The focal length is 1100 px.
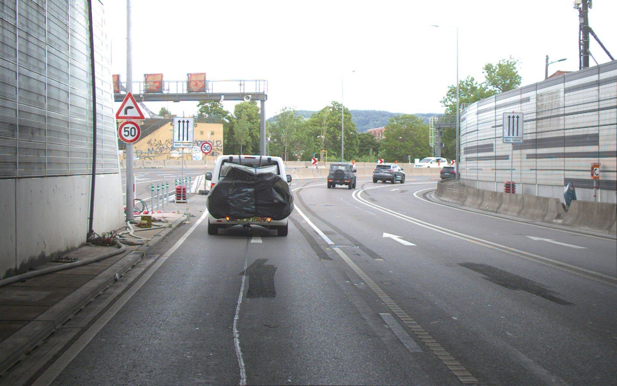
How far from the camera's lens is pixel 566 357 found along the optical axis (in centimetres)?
924

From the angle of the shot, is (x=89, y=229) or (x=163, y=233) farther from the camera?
(x=163, y=233)

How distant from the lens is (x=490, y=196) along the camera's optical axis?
157 feet

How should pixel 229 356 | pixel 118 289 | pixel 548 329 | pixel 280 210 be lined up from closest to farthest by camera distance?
pixel 229 356 < pixel 548 329 < pixel 118 289 < pixel 280 210

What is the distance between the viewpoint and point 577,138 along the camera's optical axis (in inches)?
1545

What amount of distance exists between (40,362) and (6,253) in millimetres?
5115

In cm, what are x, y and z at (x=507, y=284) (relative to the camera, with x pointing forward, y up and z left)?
(1522, -131, -278)

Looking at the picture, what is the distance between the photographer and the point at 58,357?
357 inches

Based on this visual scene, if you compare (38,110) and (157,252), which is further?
(157,252)

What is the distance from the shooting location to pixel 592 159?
37.6 meters

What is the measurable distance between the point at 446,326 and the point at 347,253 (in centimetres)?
920

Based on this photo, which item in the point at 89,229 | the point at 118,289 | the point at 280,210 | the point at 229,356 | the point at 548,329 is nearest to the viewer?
the point at 229,356

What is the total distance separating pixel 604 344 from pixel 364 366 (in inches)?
102

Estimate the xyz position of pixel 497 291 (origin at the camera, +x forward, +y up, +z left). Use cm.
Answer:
(1425, -132, -248)

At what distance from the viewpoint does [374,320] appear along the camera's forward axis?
11.3 m

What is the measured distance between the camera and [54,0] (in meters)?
16.8

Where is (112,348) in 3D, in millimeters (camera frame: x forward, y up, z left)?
(9497, -1367, 1668)

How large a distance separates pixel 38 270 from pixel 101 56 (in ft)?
22.4

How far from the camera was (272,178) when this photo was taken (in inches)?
909

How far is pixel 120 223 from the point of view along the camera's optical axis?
78.7ft

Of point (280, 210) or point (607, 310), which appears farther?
point (280, 210)

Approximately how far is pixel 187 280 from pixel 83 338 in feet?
16.9

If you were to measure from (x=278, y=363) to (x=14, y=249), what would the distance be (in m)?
6.39
